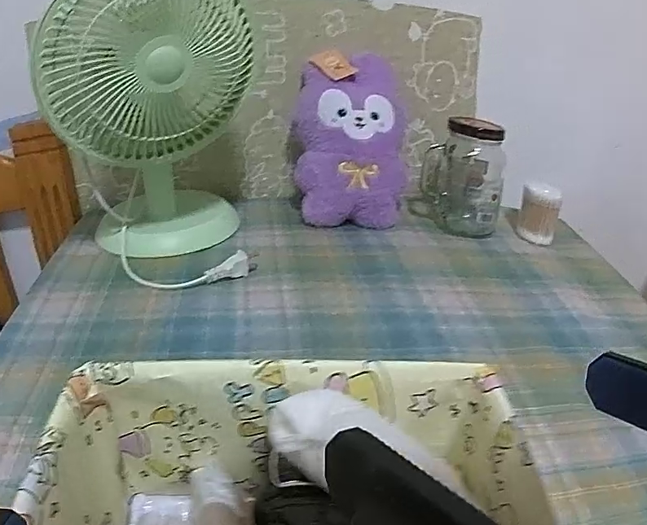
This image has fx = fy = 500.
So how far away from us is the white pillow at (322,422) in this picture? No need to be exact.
approx. 173 millimeters
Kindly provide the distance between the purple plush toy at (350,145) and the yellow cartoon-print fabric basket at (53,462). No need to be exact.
approx. 493 millimeters
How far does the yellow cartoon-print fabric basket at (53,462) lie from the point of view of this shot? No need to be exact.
approx. 158 millimeters
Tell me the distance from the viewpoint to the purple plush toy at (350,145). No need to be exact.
approx. 581 millimeters
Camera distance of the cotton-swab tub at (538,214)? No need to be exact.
approx. 627 millimeters
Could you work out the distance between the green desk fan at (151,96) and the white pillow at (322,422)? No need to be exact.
approx. 350 millimeters
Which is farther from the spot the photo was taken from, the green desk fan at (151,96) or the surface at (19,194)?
the surface at (19,194)
